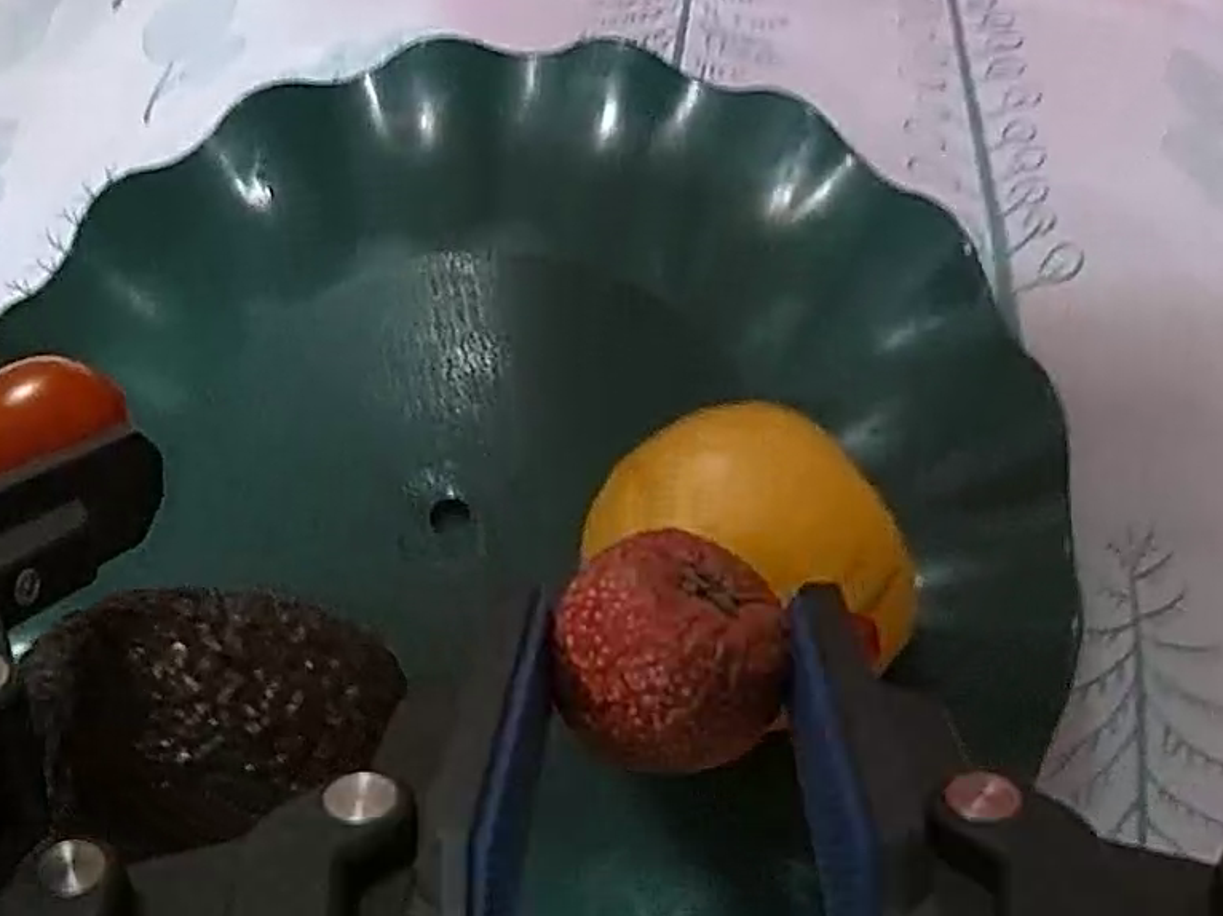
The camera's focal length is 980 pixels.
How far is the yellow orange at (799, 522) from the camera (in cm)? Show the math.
Actual size ≈ 4.9 cm
Opposite edges: (622, 459), (912, 563)
Size in pixels = sqrt((912 - 622)^2 + (563 - 459)^2) = 308 px
Depth = focal length * actual size / size in pixels = 980 * 4.9 / 308 = 15.6 cm
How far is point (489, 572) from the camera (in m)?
0.185
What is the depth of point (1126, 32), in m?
0.277
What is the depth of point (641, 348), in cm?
21.1
